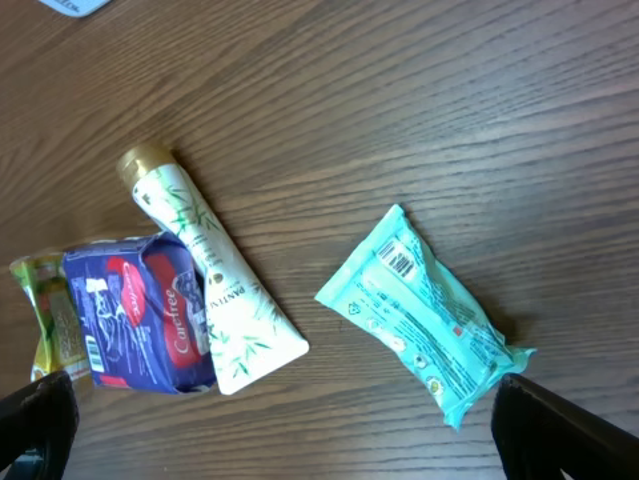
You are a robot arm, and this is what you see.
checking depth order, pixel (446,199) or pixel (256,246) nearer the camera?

Pixel (446,199)

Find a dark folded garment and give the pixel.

I don't see any dark folded garment in this image.

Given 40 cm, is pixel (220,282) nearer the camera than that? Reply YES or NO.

YES

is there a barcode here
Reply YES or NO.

YES

